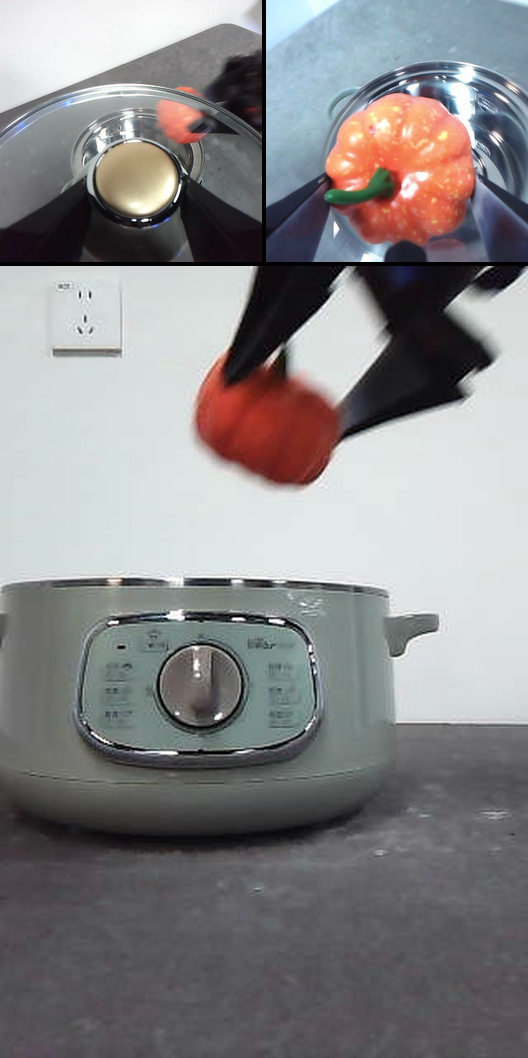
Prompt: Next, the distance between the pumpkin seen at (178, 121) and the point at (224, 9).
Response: The pumpkin seen at (178, 121) and the point at (224, 9) sit about 1047 mm from each other.

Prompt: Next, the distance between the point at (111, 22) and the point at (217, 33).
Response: The point at (111, 22) and the point at (217, 33) sit about 488 mm from each other.

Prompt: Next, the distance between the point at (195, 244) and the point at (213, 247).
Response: The point at (195, 244) and the point at (213, 247) sit about 19 mm from each other.

